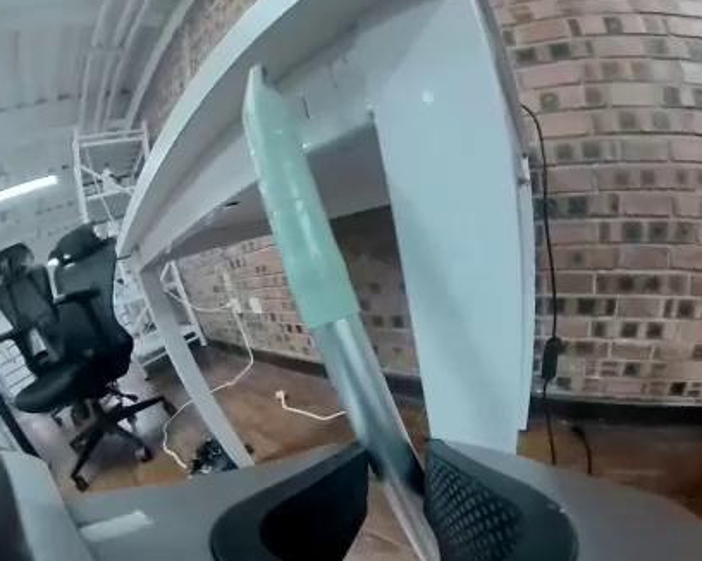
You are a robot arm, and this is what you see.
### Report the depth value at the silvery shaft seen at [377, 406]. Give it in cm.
Roughly 9.7 cm.

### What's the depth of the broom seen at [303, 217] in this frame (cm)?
Roughly 10.9 cm.

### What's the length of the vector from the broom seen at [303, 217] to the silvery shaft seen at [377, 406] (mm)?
Roughly 84 mm.

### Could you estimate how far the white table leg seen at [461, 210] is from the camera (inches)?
Roughly 3.6 in.

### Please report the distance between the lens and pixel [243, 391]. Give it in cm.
Roughly 125.9 cm.

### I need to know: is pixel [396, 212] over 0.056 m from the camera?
Yes.

